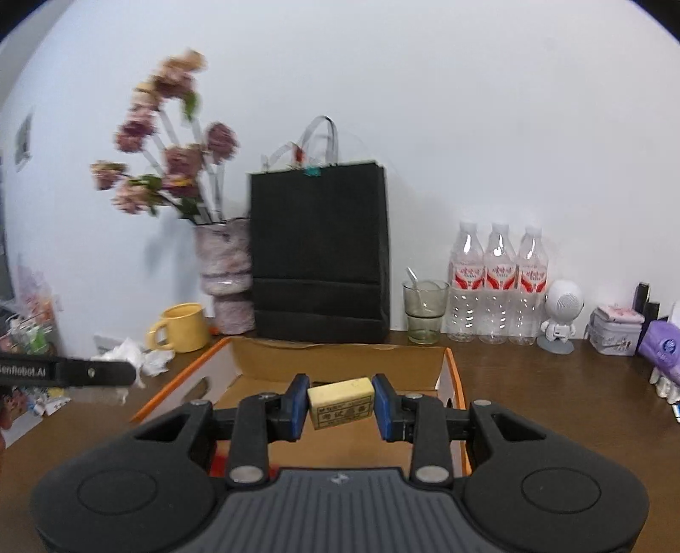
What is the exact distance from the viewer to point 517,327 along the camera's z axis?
54.1 cm

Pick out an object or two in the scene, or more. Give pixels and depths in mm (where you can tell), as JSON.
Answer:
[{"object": "glass", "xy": [425, 311]}, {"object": "small yellow eraser block", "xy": [341, 402], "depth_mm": 120}]

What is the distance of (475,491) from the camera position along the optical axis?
0.048 m

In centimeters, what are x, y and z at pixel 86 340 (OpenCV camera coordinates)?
(-117.8, 15.9, 109.8)

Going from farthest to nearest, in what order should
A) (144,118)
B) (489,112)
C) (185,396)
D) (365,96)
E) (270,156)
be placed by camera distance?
1. (270,156)
2. (365,96)
3. (489,112)
4. (144,118)
5. (185,396)

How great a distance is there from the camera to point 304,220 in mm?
527

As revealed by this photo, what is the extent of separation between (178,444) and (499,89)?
66.7 cm

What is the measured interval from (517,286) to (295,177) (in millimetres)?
441

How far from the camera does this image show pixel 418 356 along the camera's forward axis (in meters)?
0.410

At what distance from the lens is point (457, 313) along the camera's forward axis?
1.847 feet

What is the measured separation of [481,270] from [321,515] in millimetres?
544

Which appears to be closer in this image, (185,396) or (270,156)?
(185,396)

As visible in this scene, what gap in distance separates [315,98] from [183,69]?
0.297 m

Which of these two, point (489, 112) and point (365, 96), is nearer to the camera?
point (489, 112)

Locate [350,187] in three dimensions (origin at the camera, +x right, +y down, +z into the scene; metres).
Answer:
(0.015, -0.190, 0.482)

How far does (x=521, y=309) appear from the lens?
0.520 metres

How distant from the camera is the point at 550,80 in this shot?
1.275ft

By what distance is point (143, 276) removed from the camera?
83.9cm
